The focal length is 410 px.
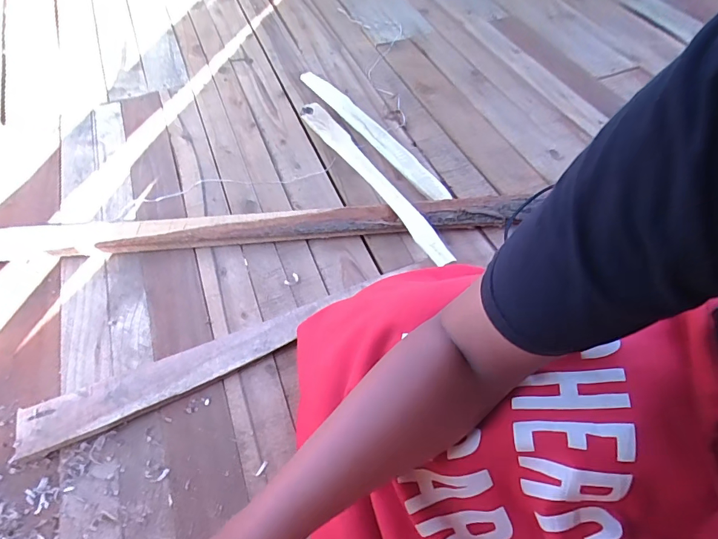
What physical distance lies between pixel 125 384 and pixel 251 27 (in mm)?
958

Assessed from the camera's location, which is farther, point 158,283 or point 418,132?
point 418,132

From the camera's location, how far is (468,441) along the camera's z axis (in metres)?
0.36

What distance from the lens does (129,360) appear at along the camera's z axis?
57.2 centimetres

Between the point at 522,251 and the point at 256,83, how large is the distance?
857mm

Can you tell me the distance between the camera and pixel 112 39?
1.02 meters

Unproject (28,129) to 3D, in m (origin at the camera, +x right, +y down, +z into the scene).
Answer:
(-0.681, -0.289, 0.853)

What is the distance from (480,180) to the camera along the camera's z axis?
2.525 feet

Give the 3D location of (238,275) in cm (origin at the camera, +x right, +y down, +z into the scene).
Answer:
(-18.7, 1.0, 64.2)

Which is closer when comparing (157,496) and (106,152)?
(157,496)

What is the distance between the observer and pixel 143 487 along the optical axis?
1.575 ft

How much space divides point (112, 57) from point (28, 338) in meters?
0.73

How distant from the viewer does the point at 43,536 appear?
17.94 inches

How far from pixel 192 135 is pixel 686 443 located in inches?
34.66

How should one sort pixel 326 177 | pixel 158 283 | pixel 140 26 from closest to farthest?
pixel 158 283 < pixel 326 177 < pixel 140 26

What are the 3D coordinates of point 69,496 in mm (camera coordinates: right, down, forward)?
(-334, 262, 477)

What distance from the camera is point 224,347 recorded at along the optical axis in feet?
1.82

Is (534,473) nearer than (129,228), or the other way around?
(534,473)

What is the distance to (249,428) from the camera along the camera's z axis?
0.51 metres

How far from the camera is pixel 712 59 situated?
0.543 feet

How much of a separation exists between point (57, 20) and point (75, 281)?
0.87 metres

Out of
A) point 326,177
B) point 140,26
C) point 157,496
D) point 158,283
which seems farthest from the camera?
point 140,26

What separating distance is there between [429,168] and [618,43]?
73.1 cm
